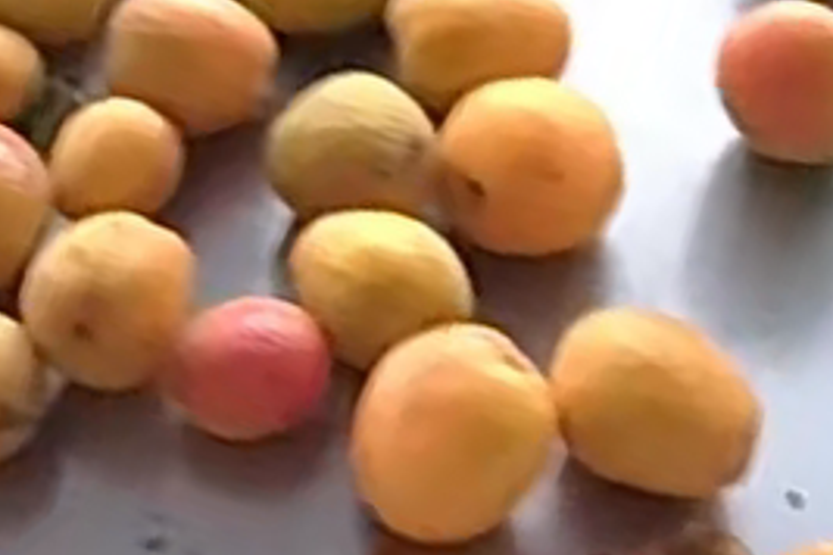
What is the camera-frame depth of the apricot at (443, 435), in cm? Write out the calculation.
Edges: (452, 324), (452, 547)
Real size parallel to the image plane ~ 5.5 cm
Apparent size = 547 - 324 = 223 px
Focal length ~ 1820 px
Distance from the camera = focal length * real size / apparent size = 1820 * 5.5 / 223 = 44.9 cm
